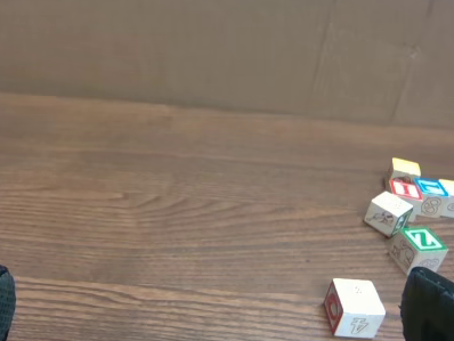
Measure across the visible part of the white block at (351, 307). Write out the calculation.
Actual size ≈ 4.3 cm
Endpoints: (324, 306), (384, 310)
Size in the image = √((384 - 324)² + (310 - 306)²) = 60 px
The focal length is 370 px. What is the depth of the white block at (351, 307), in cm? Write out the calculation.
Depth = focal length × actual size / size in the image = 370 × 4.3 / 60 = 26.5 cm
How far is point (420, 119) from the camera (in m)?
0.614
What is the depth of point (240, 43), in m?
0.563
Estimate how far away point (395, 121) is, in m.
0.618
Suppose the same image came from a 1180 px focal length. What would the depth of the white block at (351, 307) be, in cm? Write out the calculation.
Depth = focal length × actual size / size in the image = 1180 × 4.3 / 60 = 84.6 cm
